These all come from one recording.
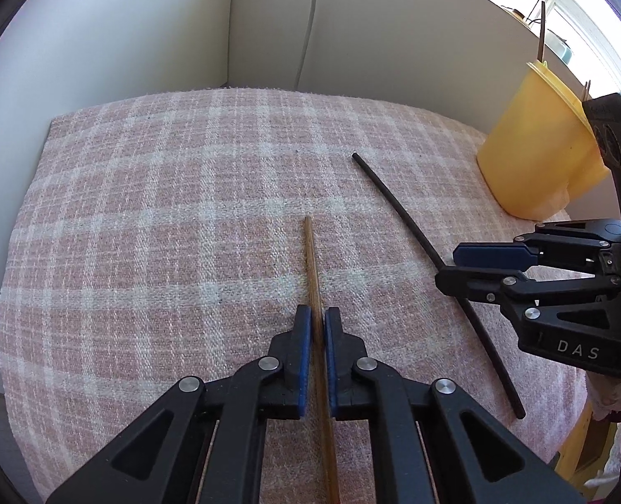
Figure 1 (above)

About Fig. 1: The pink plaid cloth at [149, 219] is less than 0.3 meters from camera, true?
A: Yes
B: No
A: Yes
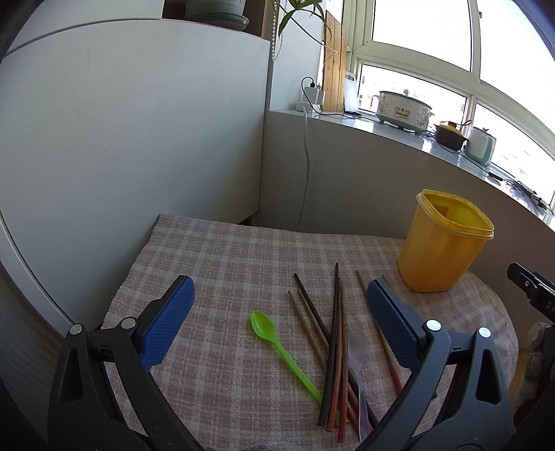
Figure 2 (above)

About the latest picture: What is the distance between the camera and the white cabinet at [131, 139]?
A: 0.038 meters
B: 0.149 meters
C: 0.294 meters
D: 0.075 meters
C: 0.294 meters
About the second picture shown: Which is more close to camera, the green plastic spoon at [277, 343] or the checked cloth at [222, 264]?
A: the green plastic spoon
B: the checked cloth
A: the green plastic spoon
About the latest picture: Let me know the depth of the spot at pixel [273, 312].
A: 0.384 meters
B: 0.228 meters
B: 0.228 meters
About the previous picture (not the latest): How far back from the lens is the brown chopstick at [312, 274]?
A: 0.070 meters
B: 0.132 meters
B: 0.132 meters
